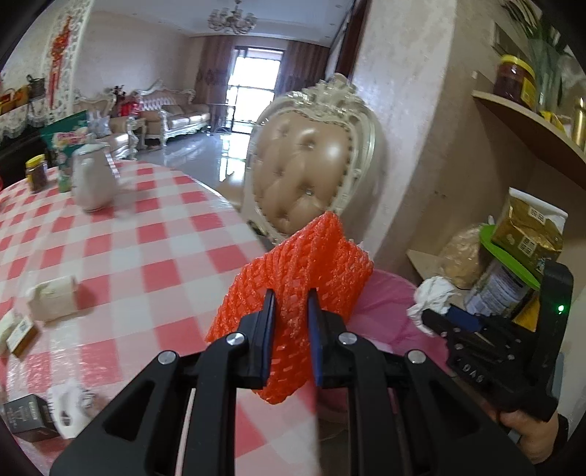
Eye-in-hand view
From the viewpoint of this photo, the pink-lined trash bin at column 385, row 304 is 40 centimeters away.
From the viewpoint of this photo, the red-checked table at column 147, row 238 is 34 centimeters away.
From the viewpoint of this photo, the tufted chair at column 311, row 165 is 56 centimeters away.
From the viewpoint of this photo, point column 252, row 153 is 79 centimeters away.
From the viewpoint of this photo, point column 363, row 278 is 14 centimeters away.
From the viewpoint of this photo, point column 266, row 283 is 12 centimeters away.
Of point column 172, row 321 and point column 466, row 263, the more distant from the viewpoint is point column 466, row 263.
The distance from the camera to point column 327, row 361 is 7 centimeters.
